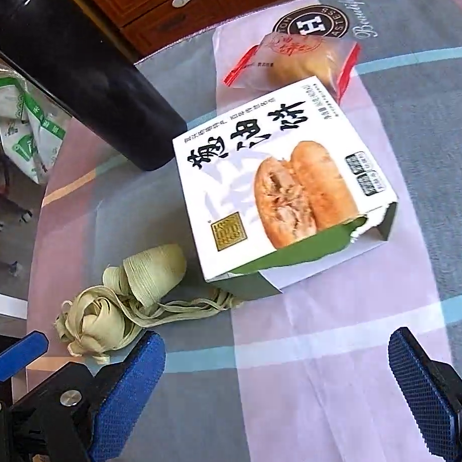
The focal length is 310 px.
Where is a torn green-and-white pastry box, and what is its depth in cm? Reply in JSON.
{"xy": [281, 188], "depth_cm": 14.1}
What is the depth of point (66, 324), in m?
0.186
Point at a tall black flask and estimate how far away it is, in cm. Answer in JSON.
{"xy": [79, 76], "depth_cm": 16.0}
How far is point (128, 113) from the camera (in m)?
0.208
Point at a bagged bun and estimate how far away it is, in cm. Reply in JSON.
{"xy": [299, 54], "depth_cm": 21.0}
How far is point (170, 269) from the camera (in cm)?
18.2
